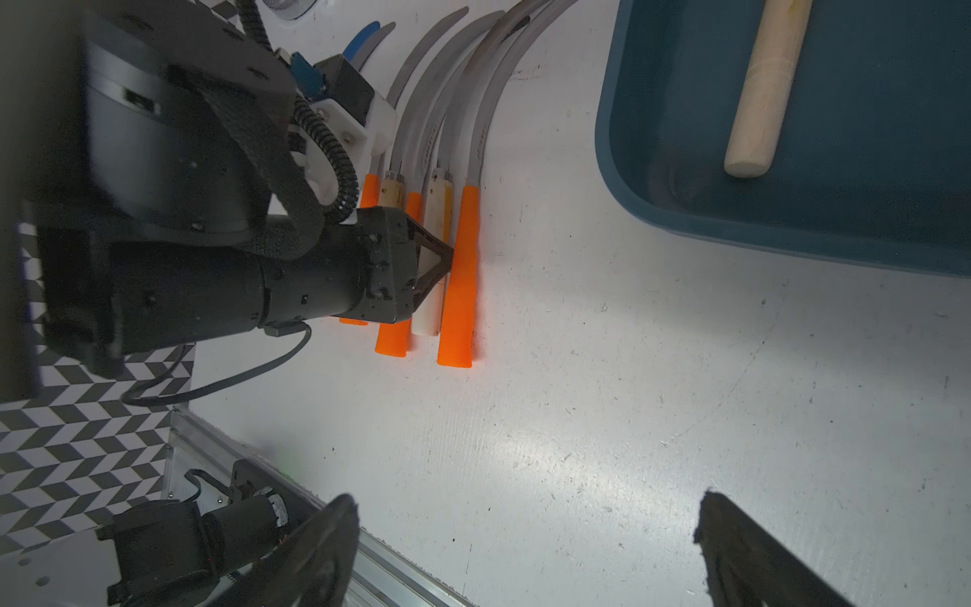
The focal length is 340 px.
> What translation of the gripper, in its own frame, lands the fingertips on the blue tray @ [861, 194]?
187 mm to the right, then 59 mm up, then 127 mm forward.
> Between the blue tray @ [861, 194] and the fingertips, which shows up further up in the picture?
The blue tray @ [861, 194].
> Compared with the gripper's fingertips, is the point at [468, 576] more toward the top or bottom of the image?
Bottom.
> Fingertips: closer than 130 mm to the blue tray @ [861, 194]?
No.
